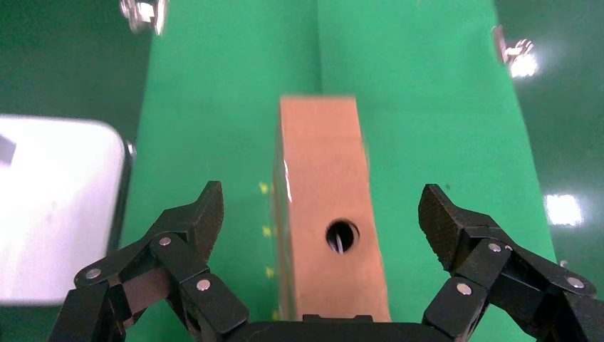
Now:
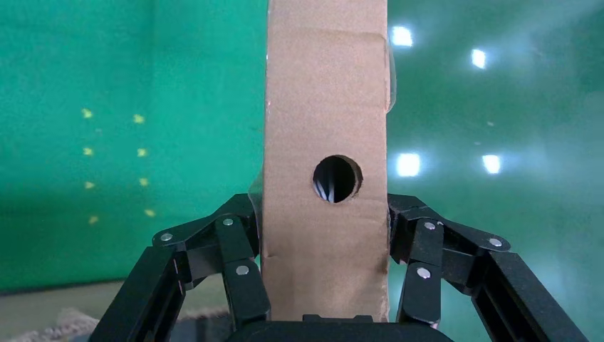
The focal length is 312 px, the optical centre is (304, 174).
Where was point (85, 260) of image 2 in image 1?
out of view
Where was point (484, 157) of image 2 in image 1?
out of view
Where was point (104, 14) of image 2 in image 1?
[270, 82]
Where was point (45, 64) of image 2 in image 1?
[220, 140]
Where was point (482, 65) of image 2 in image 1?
out of view
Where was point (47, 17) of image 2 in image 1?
[221, 95]
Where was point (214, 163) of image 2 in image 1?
[401, 236]
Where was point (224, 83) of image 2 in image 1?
[399, 135]
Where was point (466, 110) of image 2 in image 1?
out of view
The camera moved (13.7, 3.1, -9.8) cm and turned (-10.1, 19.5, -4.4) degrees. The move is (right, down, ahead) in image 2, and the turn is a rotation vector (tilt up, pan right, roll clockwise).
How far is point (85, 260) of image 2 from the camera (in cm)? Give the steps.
In image 1: out of view, so can't triangulate
Estimated depth ≈ 45.9 cm
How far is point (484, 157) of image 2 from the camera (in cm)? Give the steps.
In image 1: out of view, so can't triangulate
Estimated depth ≈ 72.9 cm
